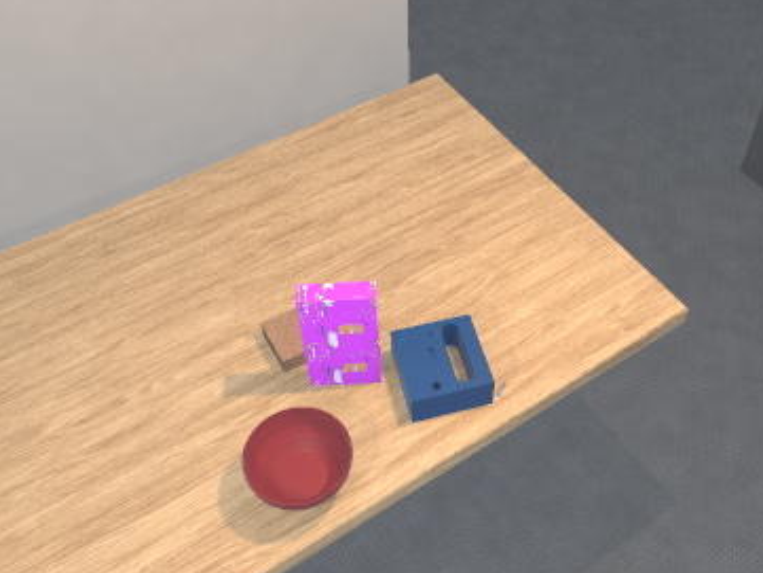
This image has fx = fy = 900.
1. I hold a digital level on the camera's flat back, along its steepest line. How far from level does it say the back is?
Approx. 39°
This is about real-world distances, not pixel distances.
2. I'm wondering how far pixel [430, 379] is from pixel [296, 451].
Approx. 16.3 centimetres
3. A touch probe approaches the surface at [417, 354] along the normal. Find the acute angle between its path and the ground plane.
Approx. 89°
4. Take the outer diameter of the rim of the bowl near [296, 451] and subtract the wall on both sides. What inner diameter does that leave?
Approx. 11.0 centimetres
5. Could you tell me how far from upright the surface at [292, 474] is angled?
Approx. 90°
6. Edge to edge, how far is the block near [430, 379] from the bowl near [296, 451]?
Approx. 7.6 centimetres
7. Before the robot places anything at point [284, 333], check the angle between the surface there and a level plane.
Approx. 1°
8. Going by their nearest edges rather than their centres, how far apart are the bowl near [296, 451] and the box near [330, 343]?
Approx. 5.7 centimetres
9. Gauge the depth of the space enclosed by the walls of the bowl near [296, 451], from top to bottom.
Approx. 4.7 centimetres
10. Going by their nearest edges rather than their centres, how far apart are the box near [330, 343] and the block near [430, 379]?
Approx. 1.6 centimetres
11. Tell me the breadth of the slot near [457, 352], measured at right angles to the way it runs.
Approx. 2.2 centimetres
